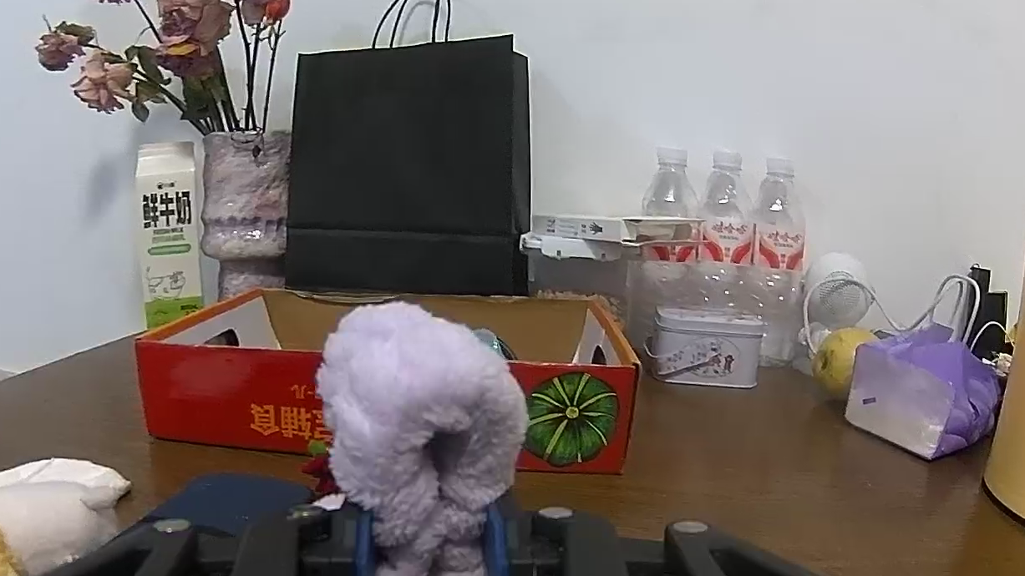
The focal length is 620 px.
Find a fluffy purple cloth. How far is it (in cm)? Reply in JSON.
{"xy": [426, 412], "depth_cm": 10.5}
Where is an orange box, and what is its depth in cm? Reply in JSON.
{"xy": [226, 375], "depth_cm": 38.0}
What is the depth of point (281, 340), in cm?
61.3
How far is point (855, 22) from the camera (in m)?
0.526
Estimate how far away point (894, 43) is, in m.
0.513
